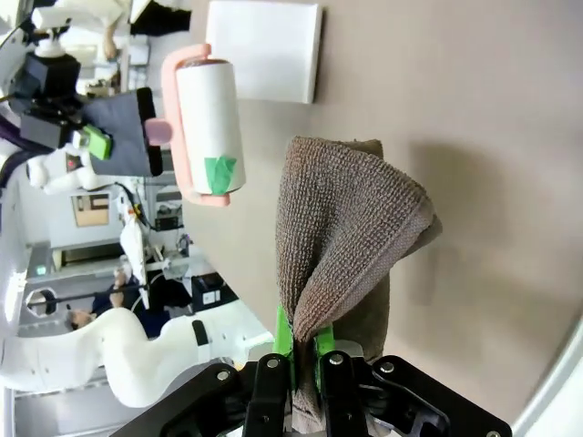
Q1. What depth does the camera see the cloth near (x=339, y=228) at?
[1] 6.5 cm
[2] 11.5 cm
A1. 2

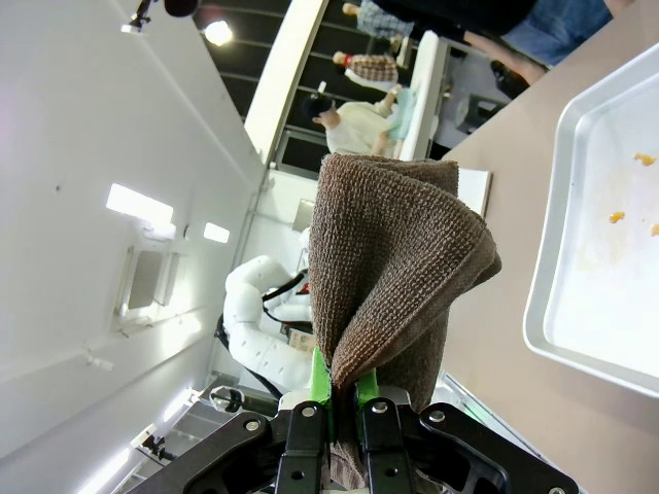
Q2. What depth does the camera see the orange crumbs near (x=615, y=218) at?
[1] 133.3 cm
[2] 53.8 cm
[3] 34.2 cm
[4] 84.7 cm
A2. 3

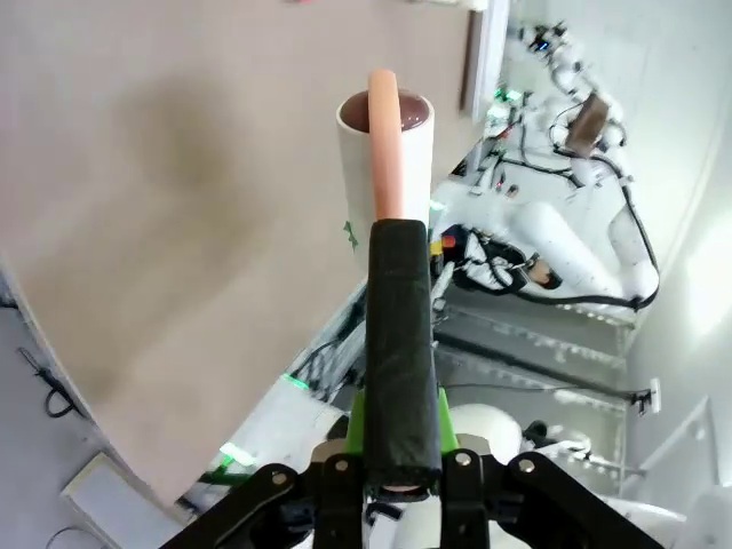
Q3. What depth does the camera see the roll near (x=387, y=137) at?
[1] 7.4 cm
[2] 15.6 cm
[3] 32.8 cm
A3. 2

